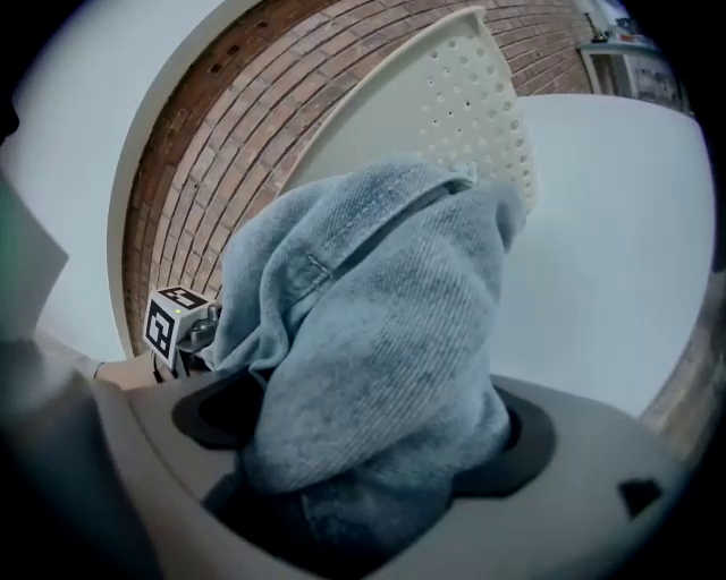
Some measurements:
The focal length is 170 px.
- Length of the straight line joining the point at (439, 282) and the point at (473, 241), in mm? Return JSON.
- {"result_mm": 26}
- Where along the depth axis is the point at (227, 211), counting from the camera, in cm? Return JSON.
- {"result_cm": 45.1}
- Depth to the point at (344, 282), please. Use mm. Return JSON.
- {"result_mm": 76}
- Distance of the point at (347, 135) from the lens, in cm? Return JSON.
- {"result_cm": 30.7}
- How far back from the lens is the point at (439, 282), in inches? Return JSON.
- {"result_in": 2.4}
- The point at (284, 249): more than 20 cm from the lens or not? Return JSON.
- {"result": false}
